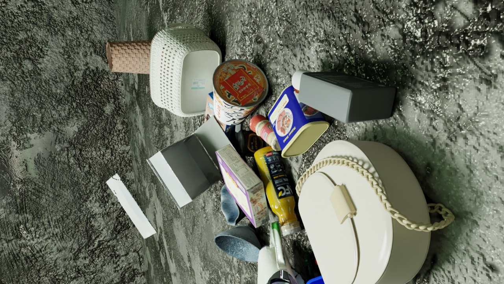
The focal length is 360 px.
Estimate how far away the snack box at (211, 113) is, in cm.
96.4
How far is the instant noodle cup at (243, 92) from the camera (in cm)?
83.0
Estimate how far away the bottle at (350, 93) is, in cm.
55.5
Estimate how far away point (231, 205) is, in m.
0.93
